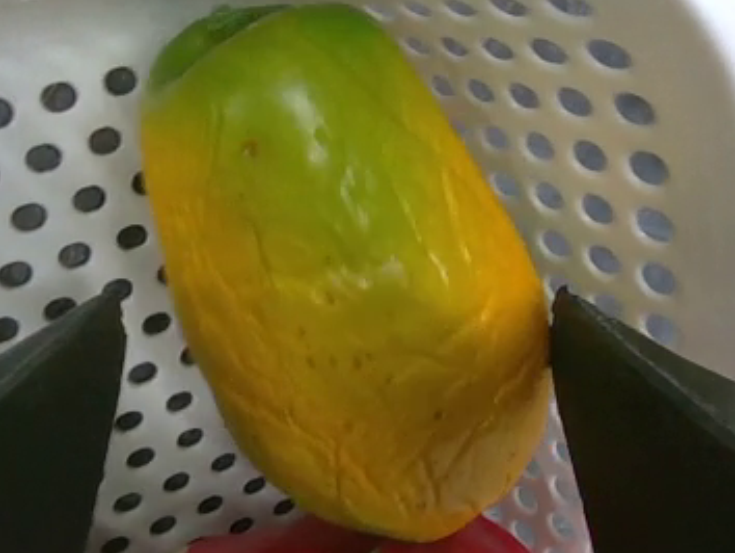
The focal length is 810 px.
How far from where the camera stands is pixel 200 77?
4.88 inches

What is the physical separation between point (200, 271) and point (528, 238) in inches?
2.92

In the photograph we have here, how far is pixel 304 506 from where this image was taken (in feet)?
0.475

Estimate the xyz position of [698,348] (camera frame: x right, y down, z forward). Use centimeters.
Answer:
(6.0, 1.3, 15.0)

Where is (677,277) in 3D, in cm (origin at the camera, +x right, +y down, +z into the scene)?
(5.5, 0.0, 14.5)

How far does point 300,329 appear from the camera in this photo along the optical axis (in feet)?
0.418

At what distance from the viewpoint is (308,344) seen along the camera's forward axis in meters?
0.128

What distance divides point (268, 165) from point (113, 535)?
115mm

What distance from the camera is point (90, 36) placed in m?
0.146

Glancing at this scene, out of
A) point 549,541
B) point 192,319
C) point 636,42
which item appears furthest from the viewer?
point 549,541

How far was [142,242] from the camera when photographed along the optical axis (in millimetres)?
169

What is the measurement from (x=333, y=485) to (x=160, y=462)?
68 mm

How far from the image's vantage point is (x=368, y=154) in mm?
121

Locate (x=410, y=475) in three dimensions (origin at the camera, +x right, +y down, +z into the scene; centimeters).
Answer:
(0.7, 3.3, 13.8)

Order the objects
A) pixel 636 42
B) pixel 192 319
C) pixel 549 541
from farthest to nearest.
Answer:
pixel 549 541, pixel 192 319, pixel 636 42

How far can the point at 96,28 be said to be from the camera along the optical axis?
145 millimetres

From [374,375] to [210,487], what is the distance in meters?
0.088

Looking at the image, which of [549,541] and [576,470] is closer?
[576,470]

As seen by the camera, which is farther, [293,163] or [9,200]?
[9,200]

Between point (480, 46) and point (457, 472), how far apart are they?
0.242 feet

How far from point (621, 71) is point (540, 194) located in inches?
1.68

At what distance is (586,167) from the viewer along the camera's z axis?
148 millimetres

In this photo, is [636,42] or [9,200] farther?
[9,200]
